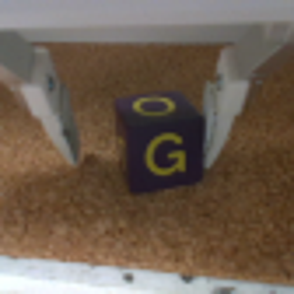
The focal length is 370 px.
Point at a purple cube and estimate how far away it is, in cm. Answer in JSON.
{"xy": [159, 134], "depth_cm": 15.9}
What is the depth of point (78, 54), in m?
0.372
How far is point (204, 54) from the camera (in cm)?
36.1
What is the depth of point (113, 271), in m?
0.140
